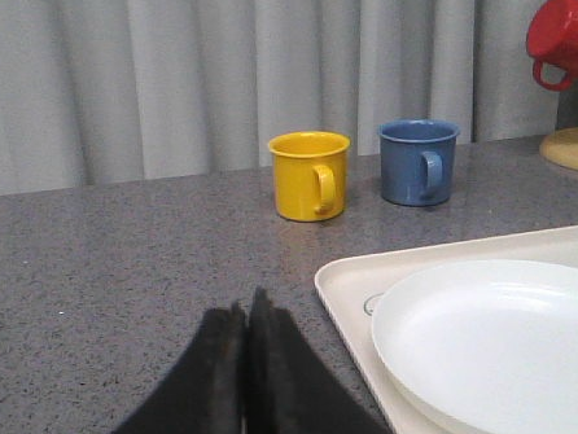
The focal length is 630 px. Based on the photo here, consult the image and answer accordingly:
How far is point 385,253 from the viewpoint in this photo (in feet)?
1.683

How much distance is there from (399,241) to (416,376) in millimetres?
196

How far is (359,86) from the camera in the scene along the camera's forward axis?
77.8 centimetres

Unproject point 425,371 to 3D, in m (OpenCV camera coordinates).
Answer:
(0.081, 0.092, 0.387)

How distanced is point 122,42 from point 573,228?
0.491 metres

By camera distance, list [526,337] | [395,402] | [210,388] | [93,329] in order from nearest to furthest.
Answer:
[210,388] → [395,402] → [526,337] → [93,329]

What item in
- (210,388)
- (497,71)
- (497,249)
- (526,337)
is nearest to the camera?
(210,388)

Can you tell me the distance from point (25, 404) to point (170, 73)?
0.435 metres

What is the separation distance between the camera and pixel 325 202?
590 mm

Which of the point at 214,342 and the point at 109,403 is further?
the point at 109,403

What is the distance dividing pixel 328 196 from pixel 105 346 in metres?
0.252

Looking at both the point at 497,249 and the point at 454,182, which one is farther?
the point at 454,182

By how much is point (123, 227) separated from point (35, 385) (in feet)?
0.809

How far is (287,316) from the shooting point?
0.119 meters

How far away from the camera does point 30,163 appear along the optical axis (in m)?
0.707

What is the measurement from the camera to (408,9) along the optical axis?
2.472ft

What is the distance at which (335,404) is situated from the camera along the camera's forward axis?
86 millimetres

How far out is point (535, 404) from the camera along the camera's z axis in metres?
0.357

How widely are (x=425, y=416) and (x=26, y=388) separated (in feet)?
0.778

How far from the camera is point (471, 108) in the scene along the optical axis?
2.662ft

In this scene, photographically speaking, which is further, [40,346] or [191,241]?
[191,241]

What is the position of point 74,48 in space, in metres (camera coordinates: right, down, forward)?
(-0.238, -0.187, 0.693)

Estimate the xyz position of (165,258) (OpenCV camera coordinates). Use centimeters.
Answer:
(-10.8, 3.6, 54.8)
